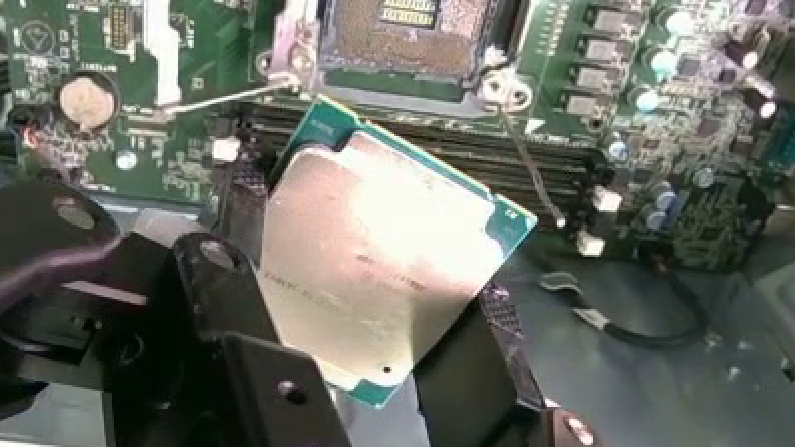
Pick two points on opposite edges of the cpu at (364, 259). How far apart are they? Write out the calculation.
Real size: about 4.2 cm
Endpoints: (266, 201), (458, 314)
Size in pixels = sqrt((458 - 266)^2 + (314 - 201)^2) = 223 px
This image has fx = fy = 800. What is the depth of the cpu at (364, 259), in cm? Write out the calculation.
Distance from the camera = focal length * real size / size in pixels = 800 * 4.2 / 223 = 15.1 cm
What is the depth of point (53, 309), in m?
0.10
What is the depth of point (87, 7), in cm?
28.2
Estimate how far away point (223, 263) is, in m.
0.12
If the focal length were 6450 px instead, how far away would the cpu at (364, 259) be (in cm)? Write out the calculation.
Distance from the camera = focal length * real size / size in pixels = 6450 * 4.2 / 223 = 121.5 cm
